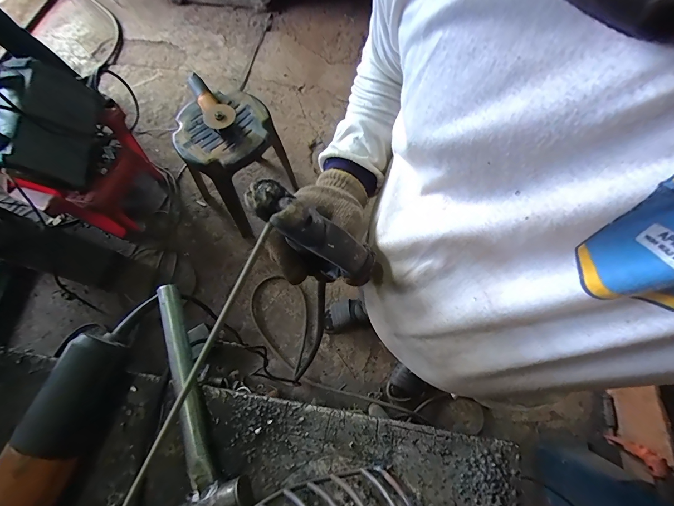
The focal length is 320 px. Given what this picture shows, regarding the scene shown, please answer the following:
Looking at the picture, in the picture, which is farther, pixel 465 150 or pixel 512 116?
pixel 465 150

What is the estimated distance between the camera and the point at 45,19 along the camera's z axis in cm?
161.6

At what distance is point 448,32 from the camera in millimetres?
188

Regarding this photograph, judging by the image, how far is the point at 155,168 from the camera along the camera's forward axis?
146.9cm

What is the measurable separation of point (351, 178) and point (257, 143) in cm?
78.7

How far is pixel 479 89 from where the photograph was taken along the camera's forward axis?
182 mm

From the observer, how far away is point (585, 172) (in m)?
0.161

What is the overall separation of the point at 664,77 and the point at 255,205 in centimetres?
18.3

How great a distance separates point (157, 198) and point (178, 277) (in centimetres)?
39.0

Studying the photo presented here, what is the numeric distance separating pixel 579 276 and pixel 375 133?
10.61 inches

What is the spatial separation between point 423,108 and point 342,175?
150 millimetres

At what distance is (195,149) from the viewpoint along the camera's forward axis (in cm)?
102.8

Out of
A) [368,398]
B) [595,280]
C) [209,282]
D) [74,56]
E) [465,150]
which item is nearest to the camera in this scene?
[595,280]

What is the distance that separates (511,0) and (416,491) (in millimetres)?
390

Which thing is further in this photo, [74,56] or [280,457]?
[74,56]

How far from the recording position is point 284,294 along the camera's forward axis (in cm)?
130.4

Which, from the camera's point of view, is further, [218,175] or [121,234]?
[121,234]

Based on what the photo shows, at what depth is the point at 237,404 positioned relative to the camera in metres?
0.351

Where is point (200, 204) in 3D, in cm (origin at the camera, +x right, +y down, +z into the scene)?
(-61.0, -21.8, 144.4)

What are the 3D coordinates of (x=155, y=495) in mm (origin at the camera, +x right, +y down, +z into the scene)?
(-184, 245, 328)

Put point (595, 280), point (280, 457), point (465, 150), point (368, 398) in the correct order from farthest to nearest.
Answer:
point (368, 398) > point (280, 457) > point (465, 150) > point (595, 280)

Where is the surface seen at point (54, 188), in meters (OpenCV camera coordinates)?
(-0.997, -0.229, 1.140)

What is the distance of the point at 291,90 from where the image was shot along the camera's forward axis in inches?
66.17
